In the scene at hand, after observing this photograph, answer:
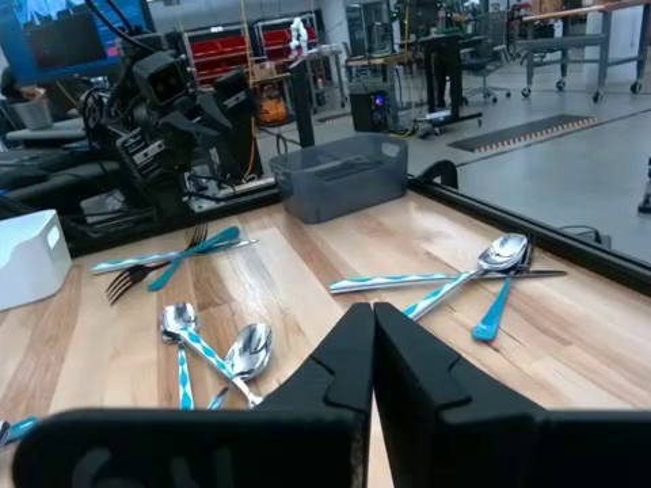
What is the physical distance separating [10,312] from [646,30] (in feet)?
19.459

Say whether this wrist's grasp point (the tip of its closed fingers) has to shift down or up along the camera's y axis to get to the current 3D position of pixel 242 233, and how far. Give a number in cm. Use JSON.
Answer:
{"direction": "up", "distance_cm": 3.4}

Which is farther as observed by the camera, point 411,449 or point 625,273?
point 625,273

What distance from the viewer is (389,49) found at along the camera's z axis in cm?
447.6

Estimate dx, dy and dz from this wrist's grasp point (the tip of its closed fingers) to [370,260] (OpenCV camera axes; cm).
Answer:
(4.0, 0.1, 39.9)

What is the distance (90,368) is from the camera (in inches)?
15.90

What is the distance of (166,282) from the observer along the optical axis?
54.5 centimetres

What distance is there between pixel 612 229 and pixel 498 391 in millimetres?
2574

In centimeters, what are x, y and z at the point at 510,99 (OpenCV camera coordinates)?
(218.5, -170.3, 511.9)

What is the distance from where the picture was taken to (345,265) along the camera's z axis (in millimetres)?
508

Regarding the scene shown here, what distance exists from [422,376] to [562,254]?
1.426 ft

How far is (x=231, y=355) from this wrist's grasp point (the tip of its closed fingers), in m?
0.279

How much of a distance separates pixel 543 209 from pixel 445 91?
264.5 centimetres

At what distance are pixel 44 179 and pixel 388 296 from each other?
0.876m

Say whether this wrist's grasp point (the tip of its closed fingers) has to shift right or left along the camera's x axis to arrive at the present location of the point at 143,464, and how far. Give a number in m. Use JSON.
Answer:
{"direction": "left", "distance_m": 0.027}

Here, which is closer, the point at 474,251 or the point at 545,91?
the point at 474,251

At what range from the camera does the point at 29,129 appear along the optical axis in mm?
1340

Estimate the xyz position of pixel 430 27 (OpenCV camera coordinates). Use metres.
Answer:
(1.064, -2.184, 4.398)

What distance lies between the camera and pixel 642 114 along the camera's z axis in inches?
151.85

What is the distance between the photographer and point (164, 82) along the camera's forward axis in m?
0.529

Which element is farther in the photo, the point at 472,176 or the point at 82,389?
the point at 472,176

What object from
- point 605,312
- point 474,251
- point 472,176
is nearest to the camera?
point 605,312

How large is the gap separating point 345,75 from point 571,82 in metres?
2.675

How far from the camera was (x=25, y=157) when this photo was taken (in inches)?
41.90

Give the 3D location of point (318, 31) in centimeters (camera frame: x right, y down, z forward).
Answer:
(-7.5, -222.8, 459.7)

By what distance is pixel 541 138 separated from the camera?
3834mm

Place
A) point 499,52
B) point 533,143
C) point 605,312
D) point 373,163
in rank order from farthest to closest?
point 499,52 → point 533,143 → point 373,163 → point 605,312
